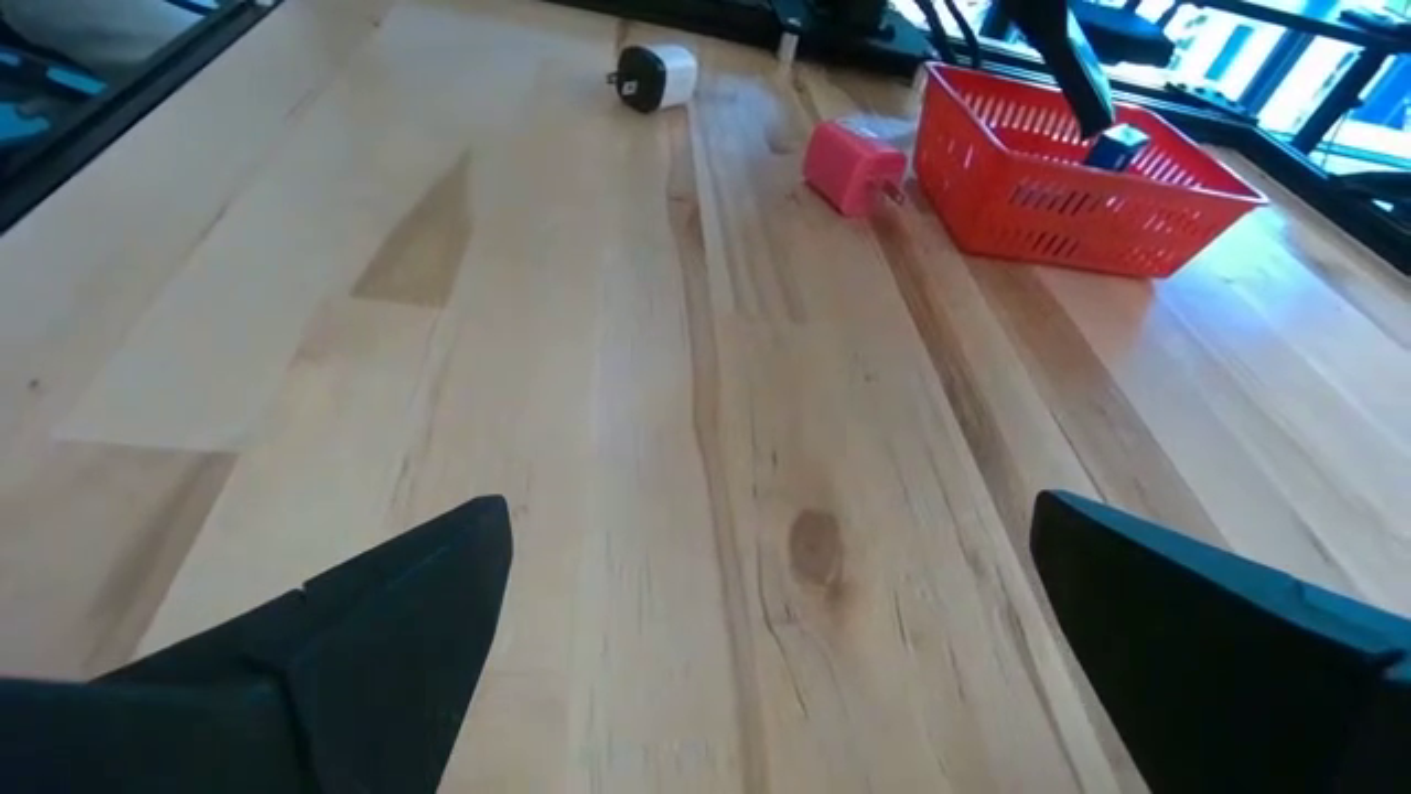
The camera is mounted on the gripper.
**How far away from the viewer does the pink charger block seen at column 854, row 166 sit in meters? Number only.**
0.342

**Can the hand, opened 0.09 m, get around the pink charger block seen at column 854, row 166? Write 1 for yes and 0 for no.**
1

